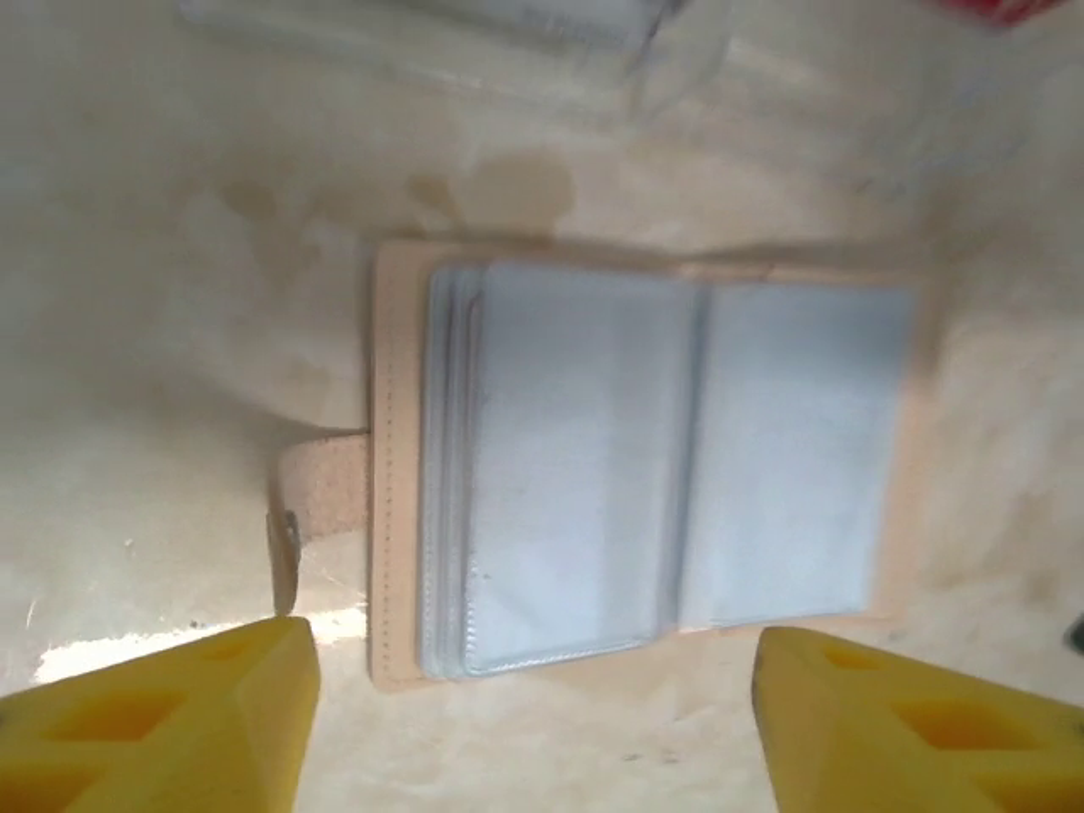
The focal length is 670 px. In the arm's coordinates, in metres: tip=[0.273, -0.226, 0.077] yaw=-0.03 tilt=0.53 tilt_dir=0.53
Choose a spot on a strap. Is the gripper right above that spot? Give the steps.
Strap: pixel (314, 508)
Spot straight below the gripper: (412, 521)
Offset right in the image ≈ -0.020 m
Offset up in the image ≈ 0.003 m
Image right, in the arm's axes = (cos(yaw), sin(yaw)) = (cos(-0.03), sin(-0.03)) = (1.000, -0.030)
Image up, in the arm's axes = (-sin(yaw), cos(yaw)) = (0.030, 1.000)
Move = offset right · image right + offset up · image up = -0.020 · (1.000, -0.030) + 0.003 · (0.030, 1.000) = (-0.020, 0.004) m
Goal = tip + move = (0.273, -0.226) + (-0.020, 0.004) = (0.253, -0.222) m
Length of the move = √((-0.020)² + 0.004²) = 0.02040 m
Lined up (within 0.02 m)? 0.02040 ≥ 0.02, so no
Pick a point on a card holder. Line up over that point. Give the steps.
Card holder: pixel (652, 458)
Spot straight below the gripper: (412, 521)
Offset right in the image ≈ 0.062 m
Offset up in the image ≈ 0.009 m
Image right, in the arm's axes = (cos(yaw), sin(yaw)) = (cos(-0.03), sin(-0.03)) = (1.000, -0.030)
Image up, in the arm's axes = (-sin(yaw), cos(yaw)) = (0.030, 1.000)
Move = offset right · image right + offset up · image up = 0.062 · (1.000, -0.030) + 0.009 · (0.030, 1.000) = (0.062, 0.007) m
Goal = tip + move = (0.273, -0.226) + (0.062, 0.007) = (0.335, -0.219) m
Length of the move = √(0.062² + 0.007²) = 0.062 m
Lined up before moving (within 0.02 m)? 0.062 ≥ 0.02, so no
